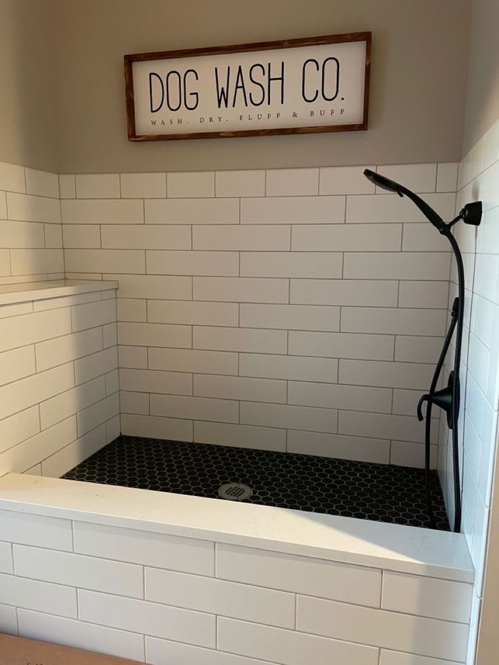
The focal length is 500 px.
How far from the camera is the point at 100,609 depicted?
1.20m

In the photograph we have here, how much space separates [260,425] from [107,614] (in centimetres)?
81

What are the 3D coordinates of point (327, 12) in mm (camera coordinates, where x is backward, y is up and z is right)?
(-1564, 997, 242)

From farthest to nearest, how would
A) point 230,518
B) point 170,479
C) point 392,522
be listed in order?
point 170,479 > point 392,522 > point 230,518

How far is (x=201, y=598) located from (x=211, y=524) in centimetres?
18

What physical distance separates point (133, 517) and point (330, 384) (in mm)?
851

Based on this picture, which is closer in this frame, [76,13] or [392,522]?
[392,522]

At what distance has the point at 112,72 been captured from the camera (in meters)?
1.77

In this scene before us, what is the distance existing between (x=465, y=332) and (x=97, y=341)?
4.00 feet

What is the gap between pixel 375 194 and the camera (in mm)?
1618

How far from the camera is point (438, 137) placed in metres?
1.55

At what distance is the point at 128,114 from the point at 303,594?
1578 millimetres

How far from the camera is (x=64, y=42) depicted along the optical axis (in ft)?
5.89

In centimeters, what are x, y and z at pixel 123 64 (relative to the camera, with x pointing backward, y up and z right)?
(-175, 93, -44)

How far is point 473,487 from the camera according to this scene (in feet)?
3.38

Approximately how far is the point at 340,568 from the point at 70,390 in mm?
1051

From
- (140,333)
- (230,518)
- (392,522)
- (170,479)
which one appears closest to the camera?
(230,518)

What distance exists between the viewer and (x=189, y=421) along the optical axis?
189cm

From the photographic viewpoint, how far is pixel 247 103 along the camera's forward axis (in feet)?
5.42

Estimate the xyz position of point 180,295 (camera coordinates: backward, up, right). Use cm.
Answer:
(-183, 14, -25)

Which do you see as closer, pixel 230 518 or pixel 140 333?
pixel 230 518

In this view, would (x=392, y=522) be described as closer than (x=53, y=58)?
Yes

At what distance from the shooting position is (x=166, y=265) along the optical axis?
183 cm
